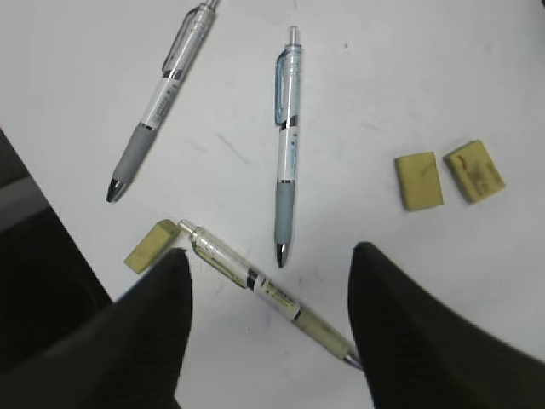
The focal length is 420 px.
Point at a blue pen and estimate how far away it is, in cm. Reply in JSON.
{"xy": [288, 144], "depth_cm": 25.5}
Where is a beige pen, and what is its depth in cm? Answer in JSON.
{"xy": [264, 290], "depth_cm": 26.1}
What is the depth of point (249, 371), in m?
0.275
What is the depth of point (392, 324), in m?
0.087
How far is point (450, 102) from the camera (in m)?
0.256
